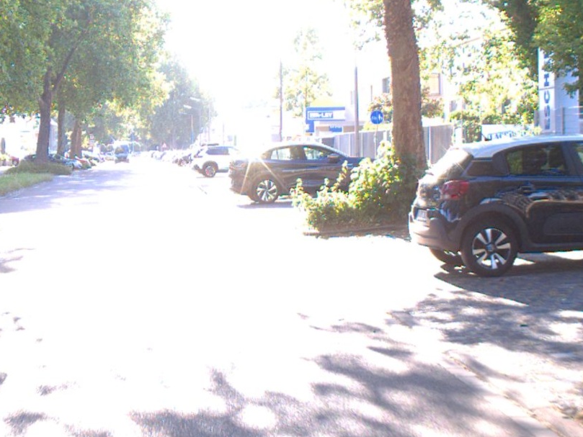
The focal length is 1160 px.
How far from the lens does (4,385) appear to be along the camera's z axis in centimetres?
713

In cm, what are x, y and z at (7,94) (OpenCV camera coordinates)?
(-1551, -643, 6235)

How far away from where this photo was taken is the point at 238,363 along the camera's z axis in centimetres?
808

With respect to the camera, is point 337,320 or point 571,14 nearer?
point 337,320

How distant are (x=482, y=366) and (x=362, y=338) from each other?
1335 millimetres

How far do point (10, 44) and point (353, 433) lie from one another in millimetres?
49953

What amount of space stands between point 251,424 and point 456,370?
2.23 m

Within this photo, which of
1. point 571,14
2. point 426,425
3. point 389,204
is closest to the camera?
point 426,425

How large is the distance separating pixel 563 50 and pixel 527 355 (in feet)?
95.6

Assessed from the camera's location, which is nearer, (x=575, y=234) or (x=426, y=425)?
(x=426, y=425)

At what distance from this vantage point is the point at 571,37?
3668cm

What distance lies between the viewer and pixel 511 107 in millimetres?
52607

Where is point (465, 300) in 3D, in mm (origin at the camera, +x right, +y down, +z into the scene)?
(1644, 738, 11357)

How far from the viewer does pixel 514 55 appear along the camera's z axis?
49289 millimetres

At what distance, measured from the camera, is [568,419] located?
6.79 m

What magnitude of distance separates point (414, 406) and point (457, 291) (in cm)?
512

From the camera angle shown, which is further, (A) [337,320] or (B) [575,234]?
(B) [575,234]

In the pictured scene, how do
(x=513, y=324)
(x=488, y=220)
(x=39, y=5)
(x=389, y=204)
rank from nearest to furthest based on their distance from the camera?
(x=513, y=324)
(x=488, y=220)
(x=389, y=204)
(x=39, y=5)

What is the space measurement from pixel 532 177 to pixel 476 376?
586 cm

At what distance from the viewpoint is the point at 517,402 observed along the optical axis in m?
7.27

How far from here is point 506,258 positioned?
13.5m

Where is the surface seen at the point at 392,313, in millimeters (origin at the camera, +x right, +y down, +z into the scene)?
(911, 828, 10868)

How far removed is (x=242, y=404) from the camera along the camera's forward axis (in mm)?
6795
